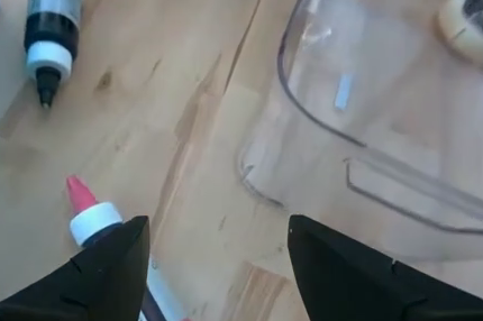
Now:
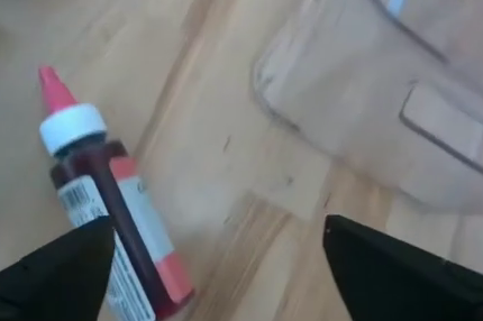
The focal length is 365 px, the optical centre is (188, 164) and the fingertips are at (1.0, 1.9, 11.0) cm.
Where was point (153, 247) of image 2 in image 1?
[169, 315]
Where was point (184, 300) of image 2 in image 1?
out of view
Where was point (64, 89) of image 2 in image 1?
[87, 192]
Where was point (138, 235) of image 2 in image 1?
[156, 305]
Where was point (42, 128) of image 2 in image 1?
[71, 224]
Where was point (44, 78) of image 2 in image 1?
[71, 184]
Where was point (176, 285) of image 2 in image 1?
out of view
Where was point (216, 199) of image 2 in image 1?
[218, 271]
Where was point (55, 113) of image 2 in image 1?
[81, 212]
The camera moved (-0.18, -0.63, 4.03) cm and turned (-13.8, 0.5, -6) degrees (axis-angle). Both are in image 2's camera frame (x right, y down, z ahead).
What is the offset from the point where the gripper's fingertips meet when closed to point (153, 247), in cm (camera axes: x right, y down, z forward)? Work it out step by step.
Match in image 1: (169, 315)
Lens distortion: small
Corrected for the turn = (169, 315) rotated by (13.8, -0.5, 6) degrees = (157, 217)
Parallax in y = 217 - 247 = -30 px
Pixels from centre = 217 - 164 = 53 px
Depth = (focal length * move down - pixels from centre * move ahead) / parallax = (365 * (-0.63) - 53 * 4.03) / (-30) = (-229.95 - 213.59) / (-30) = -443.54 / (-30) = 14.8 cm
Right of the camera = (x - centre x) * depth / focal length = (153 - 188) * 14.8 / 365 = -1.4 cm
Down from the camera = (y - centre y) * depth / focal length = (247 - 164) * 14.8 / 365 = 3.4 cm
From the fingertips = (right, down, depth) - fingertips = (-1.4, 3.4, 14.8) - (1.0, 1.9, 11.0) = (-2.4, 1.5, 3.8) cm
Would the fingertips close on that exact spot? no
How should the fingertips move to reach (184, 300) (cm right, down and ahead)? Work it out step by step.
Match in image 1: out of view, so can't triangulate
Estimated depth: about 14.9 cm
Right of the camera = (x - centre x) * depth / focal length = (184 - 188) * 14.9 / 365 = -0.2 cm
Down from the camera = (y - centre y) * depth / focal length = (300 - 164) * 14.9 / 365 = 5.6 cm
From the fingertips = (right, down, depth) - fingertips = (-0.2, 5.6, 14.9) - (1.0, 1.9, 11.0) = (-1.2, 3.7, 3.9) cm
Would the fingertips close on that exact spot? no
